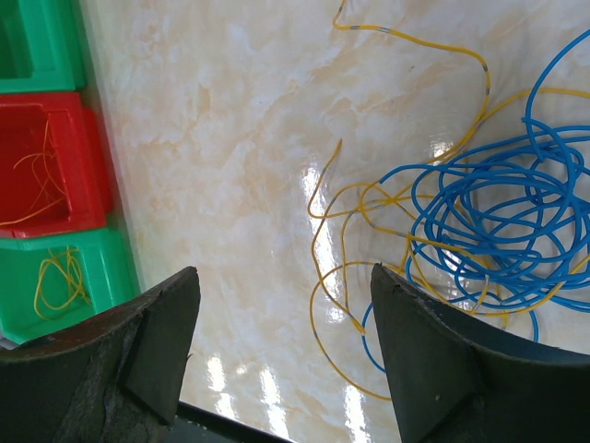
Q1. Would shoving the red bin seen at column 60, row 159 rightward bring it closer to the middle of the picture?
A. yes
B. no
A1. A.

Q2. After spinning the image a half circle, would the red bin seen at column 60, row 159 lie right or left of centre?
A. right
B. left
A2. A.

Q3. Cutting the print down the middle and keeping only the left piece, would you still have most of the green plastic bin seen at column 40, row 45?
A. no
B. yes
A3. B.

